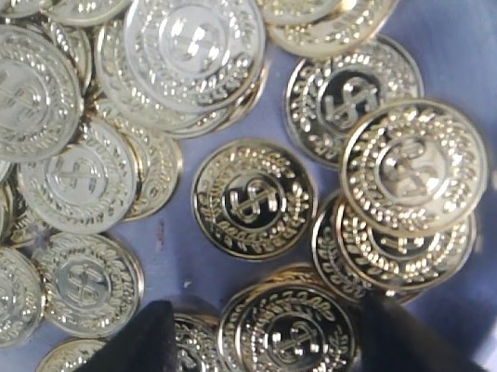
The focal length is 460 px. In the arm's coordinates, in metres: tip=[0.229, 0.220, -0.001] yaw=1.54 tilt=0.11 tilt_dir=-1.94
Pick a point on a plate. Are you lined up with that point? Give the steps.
Plate: pixel (487, 55)
Spot straight below the gripper: (269, 318)
Gap right in the picture ~ 0.047 m
Gap up in the picture ~ 0.070 m
Picture right, in the arm's axes = (cos(yaw), sin(yaw)) = (cos(1.54), sin(1.54)) = (0.031, 1.000)
Picture up, in the arm's axes = (-sin(yaw), cos(yaw)) = (-1.000, 0.031)
Move = gap right * picture right + gap up * picture up = 0.047 * (0.031, 1.000) + 0.070 * (-1.000, 0.031) = (-0.069, 0.049) m
Target = tip + move = (0.229, 0.220) + (-0.069, 0.049) = (0.160, 0.269) m
Distance to move = sqrt((-0.069)**2 + 0.049**2) = 0.085 m
Lined up (within 0.02 m)? 0.085 >= 0.02, so no
